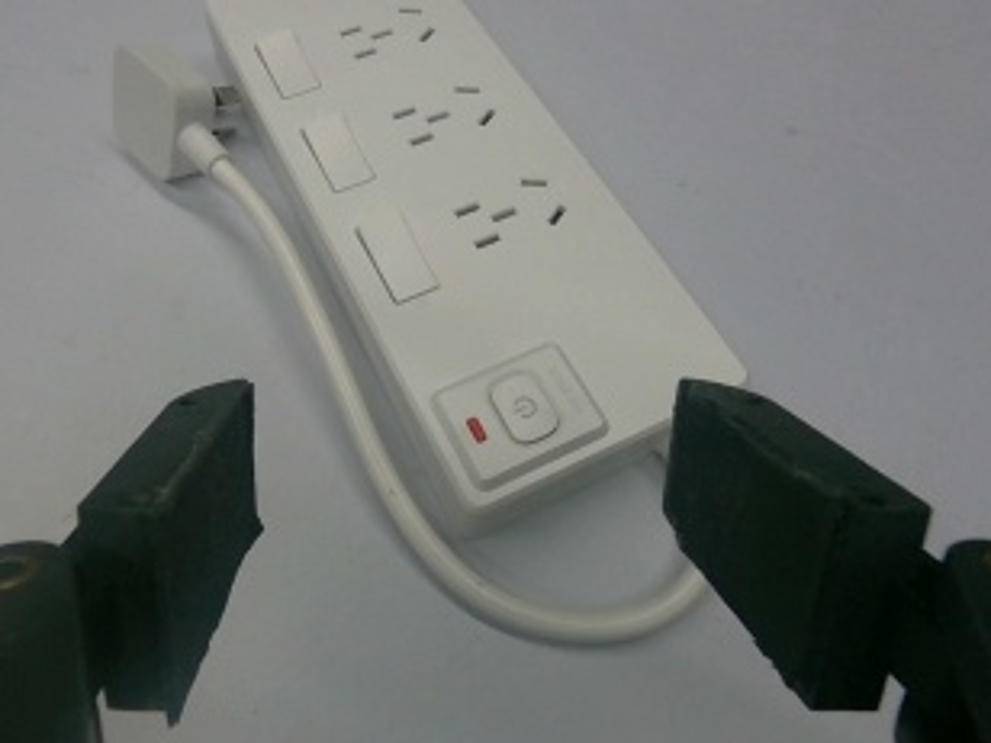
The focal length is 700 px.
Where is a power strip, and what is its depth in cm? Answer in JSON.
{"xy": [532, 329], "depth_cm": 19.1}
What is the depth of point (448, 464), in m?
0.177
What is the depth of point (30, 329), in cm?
22.2
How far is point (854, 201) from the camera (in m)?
0.240
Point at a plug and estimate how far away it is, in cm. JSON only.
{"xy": [168, 101], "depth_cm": 21.9}
